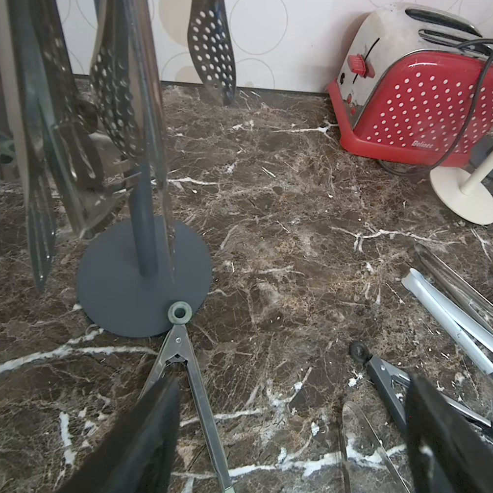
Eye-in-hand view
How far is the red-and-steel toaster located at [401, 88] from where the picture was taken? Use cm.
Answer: 48.9 centimeters
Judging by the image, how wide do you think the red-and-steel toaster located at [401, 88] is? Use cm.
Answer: 27.6 centimeters
